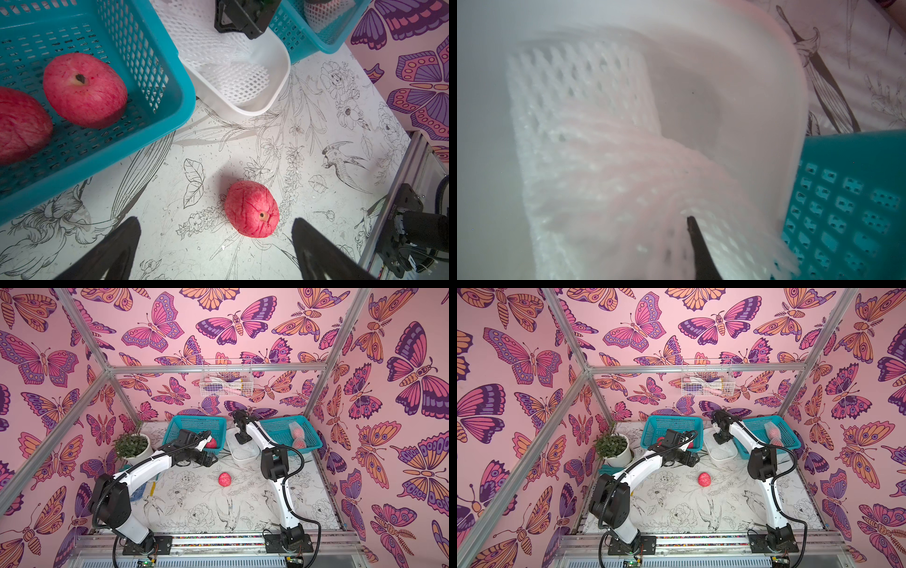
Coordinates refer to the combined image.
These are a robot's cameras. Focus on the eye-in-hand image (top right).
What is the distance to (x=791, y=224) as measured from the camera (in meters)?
0.112

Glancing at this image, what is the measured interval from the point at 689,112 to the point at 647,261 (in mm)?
94

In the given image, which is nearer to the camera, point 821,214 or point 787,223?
point 821,214

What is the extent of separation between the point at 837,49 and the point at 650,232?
0.221m

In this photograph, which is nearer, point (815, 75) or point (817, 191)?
point (817, 191)

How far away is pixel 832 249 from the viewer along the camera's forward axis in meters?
0.084

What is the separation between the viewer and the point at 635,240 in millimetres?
84

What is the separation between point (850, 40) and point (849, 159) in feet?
0.459

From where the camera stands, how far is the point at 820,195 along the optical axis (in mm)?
98

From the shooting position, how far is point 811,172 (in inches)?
4.26

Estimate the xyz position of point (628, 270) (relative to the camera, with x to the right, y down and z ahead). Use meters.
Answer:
(-0.019, 0.048, 0.061)

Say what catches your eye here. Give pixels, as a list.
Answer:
- foam net (627, 181)

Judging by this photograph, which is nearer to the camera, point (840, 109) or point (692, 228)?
point (692, 228)

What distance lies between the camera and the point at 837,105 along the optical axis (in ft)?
0.531

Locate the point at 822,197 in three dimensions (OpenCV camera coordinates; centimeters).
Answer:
(8.9, 3.5, 9.7)

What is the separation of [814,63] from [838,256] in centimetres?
14.8

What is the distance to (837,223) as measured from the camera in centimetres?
8.5

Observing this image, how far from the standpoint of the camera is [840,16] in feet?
0.482
